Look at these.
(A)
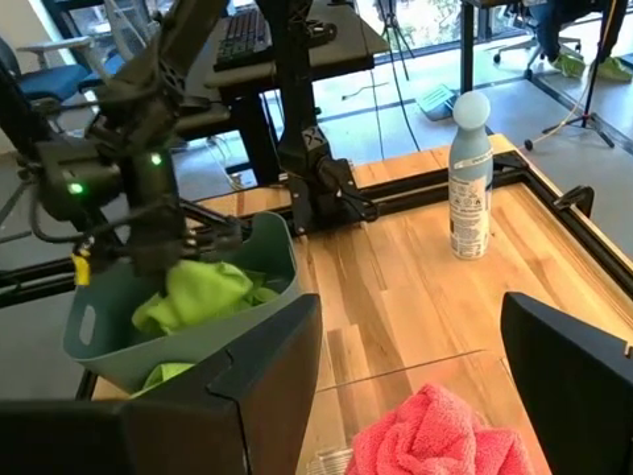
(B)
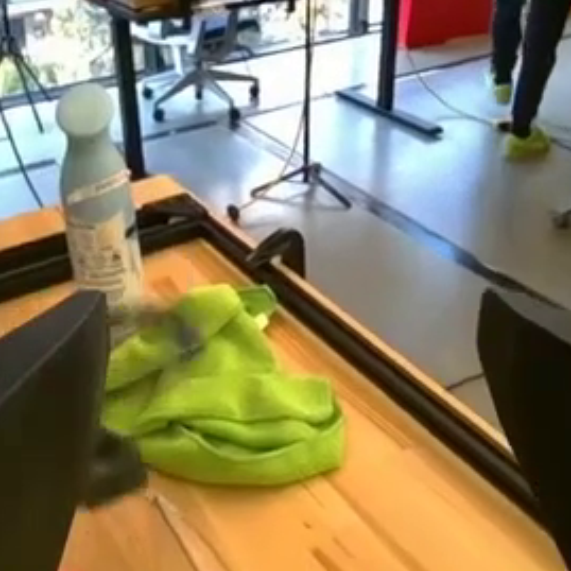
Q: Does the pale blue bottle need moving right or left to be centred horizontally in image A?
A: left
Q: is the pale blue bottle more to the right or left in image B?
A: left
